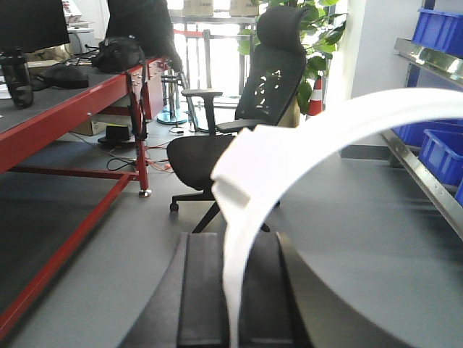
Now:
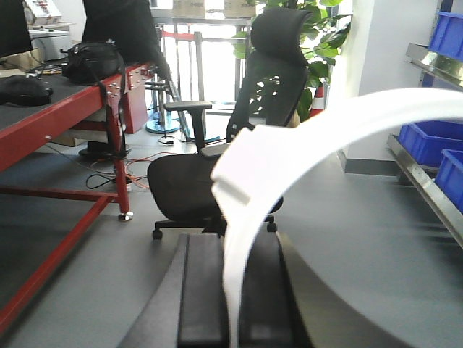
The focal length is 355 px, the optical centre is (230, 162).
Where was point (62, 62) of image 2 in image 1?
[90, 55]
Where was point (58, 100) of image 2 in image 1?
[93, 85]
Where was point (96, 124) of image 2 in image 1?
[121, 109]
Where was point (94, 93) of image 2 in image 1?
[121, 80]
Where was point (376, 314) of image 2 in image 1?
[366, 268]
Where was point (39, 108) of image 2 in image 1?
[79, 90]
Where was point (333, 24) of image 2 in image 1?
[330, 22]
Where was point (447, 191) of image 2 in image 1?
[428, 165]
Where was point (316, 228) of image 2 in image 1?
[315, 202]
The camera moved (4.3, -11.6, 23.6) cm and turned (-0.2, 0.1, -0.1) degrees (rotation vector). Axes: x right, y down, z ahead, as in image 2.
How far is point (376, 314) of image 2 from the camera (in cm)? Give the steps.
Match in image 1: (366, 268)
Lens distortion: small
Corrected for the turn = (366, 268) rotated by (0.2, -0.1, 0.1) degrees = (365, 267)
Disparity in y = 267 - 314 = -47 px
Pixels from centre = 267 - 162 = 105 px
Depth = (focal length · move down - pixels from centre · move ahead) / disparity = (355 · (-11.6) - 105 · 23.6) / (-47) = (-4118 - 2478) / (-47) = -6596 / (-47) = 140.3 cm
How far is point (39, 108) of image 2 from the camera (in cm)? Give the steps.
Match in image 1: (79, 90)
Lens distortion: small
Corrected for the turn = (79, 90) rotated by (0.2, -0.1, 0.1) degrees = (78, 88)
Disparity in x = 78 - 39 = 39 px
Pixels from centre = 78 - 230 = -152 px
Depth = (focal length · move right - pixels from centre · move ahead) / disparity = (355 · 4.3 - (-152) · 23.6) / 39 = (1526.5 - (-3587.2)) / 39 = 5113.7 / 39 = 131.1 cm
